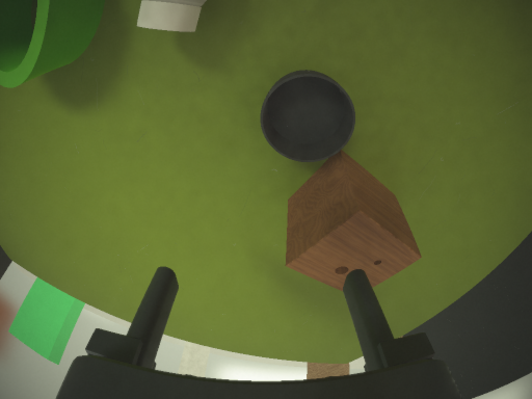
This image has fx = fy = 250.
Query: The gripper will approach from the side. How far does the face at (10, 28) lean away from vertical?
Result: 0°
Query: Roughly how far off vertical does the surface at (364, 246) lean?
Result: 90°
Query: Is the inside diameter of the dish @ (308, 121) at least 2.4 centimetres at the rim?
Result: Yes
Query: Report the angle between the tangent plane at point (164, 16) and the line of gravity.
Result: 71°
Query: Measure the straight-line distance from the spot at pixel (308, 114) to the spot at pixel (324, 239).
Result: 7.3 centimetres
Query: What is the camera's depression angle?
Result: 50°
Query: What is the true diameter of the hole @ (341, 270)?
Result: 0.8 centimetres
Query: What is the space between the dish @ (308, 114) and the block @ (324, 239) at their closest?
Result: 1.0 centimetres
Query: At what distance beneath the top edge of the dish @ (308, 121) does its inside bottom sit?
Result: 1.9 centimetres
